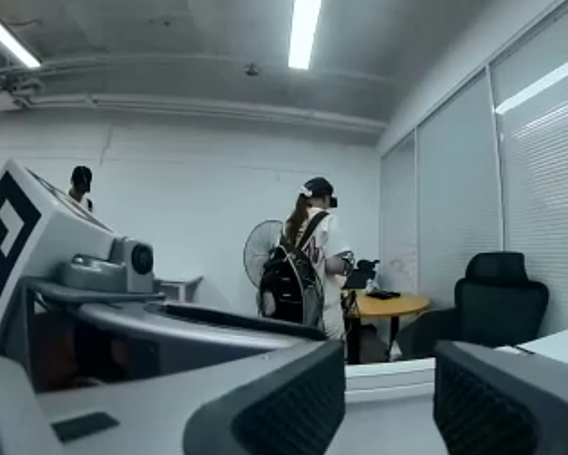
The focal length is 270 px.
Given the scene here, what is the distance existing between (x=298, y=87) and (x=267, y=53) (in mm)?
554

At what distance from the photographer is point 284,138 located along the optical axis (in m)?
3.38

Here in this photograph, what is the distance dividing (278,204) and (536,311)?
2.87 metres

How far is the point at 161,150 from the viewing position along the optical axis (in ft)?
11.40

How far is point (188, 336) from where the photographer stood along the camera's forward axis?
4.53 inches

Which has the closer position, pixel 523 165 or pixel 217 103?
pixel 523 165

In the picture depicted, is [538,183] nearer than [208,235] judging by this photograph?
Yes

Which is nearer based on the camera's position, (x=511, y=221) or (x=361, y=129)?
(x=511, y=221)

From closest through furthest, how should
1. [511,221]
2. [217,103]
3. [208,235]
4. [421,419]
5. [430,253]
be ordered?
[421,419], [511,221], [430,253], [217,103], [208,235]

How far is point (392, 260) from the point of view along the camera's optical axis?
2.77m

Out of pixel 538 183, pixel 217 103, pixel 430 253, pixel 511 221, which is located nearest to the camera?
pixel 538 183

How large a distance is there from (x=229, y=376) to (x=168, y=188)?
3.68 metres

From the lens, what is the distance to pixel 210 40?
3.01m

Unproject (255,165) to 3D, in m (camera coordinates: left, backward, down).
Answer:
(0.367, -3.395, -0.741)

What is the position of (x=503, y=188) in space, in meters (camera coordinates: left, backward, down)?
(-1.145, -1.108, -0.199)

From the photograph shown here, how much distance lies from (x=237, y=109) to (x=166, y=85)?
1.15m

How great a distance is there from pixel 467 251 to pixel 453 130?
894 millimetres

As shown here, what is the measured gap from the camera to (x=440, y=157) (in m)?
1.77

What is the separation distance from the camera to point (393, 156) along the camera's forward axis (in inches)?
108.77

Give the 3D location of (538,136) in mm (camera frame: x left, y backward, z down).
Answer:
(-1150, -844, -433)

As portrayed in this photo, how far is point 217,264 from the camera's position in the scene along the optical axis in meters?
3.38

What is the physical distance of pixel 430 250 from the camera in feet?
6.38

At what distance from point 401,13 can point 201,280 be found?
3549mm
